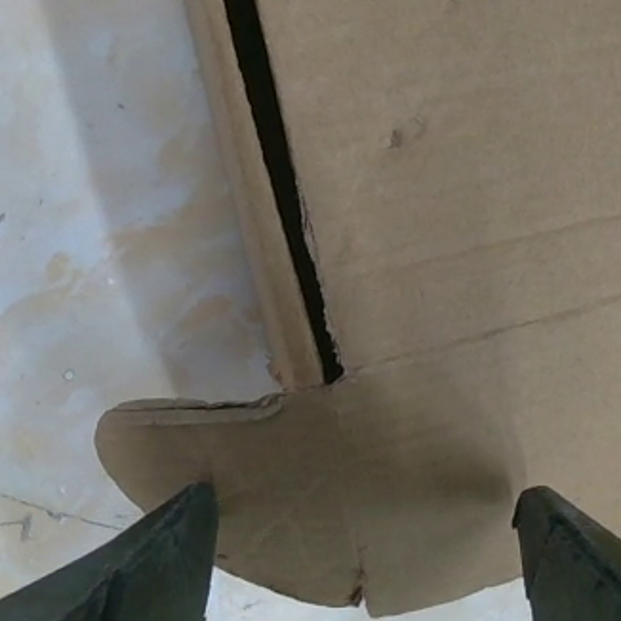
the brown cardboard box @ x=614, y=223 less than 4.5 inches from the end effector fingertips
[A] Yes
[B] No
[A]
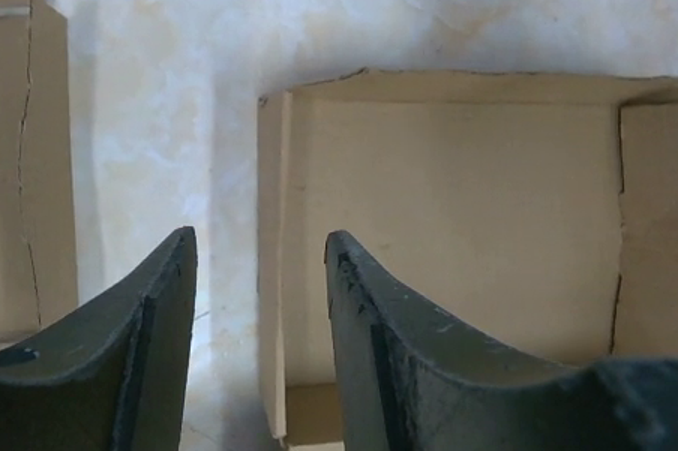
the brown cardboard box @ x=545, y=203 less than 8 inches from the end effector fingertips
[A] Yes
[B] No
[B]
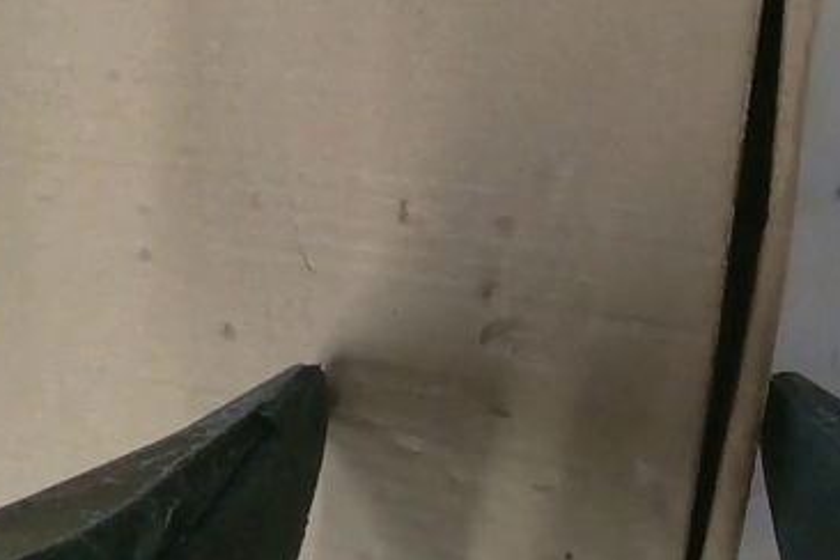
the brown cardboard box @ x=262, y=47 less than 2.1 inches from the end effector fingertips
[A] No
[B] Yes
[A]
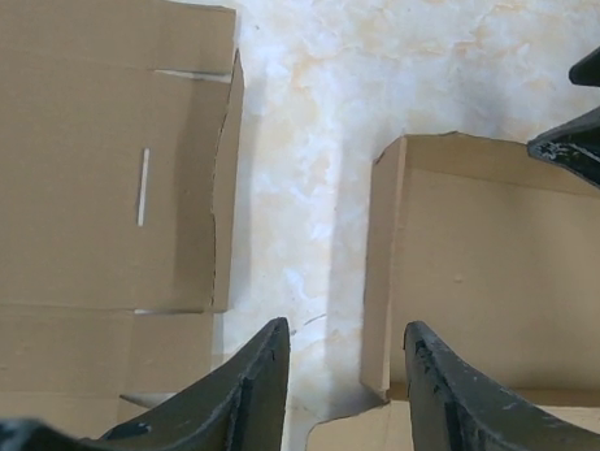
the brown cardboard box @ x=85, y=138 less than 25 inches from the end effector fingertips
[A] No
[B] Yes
[B]
